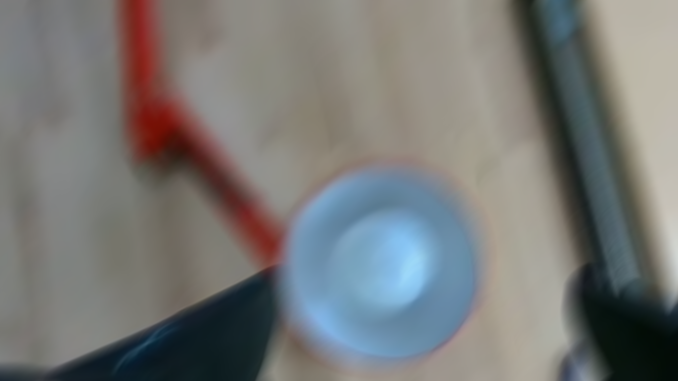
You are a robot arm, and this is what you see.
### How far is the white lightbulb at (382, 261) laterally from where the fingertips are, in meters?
0.014 m left.

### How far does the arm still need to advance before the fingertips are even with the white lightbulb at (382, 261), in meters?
About 0.110 m.

